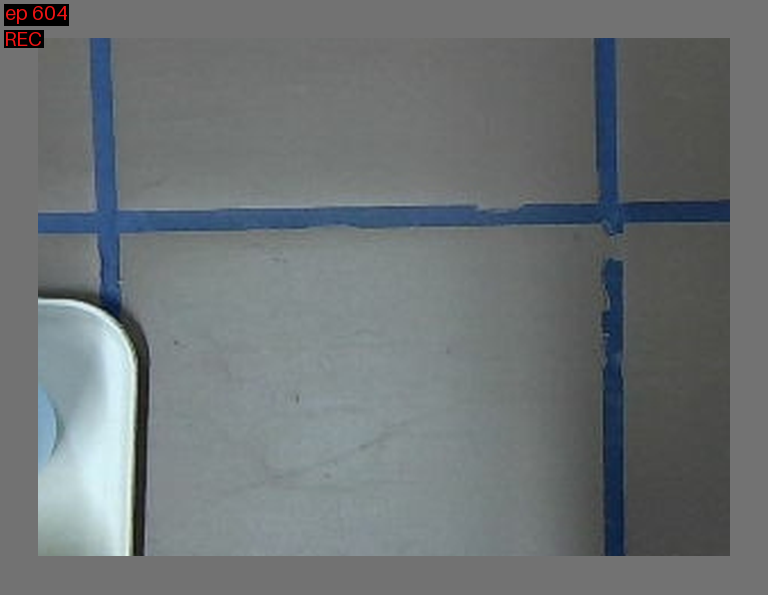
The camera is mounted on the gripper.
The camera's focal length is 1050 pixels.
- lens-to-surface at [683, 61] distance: 47.7 cm
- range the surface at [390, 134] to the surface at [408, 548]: 19.9 cm
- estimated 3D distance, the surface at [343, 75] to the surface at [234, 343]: 13.8 cm
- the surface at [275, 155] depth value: 50.3 cm
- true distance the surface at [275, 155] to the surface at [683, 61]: 19.8 cm
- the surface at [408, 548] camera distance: 52.1 cm
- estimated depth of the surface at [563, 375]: 50.3 cm
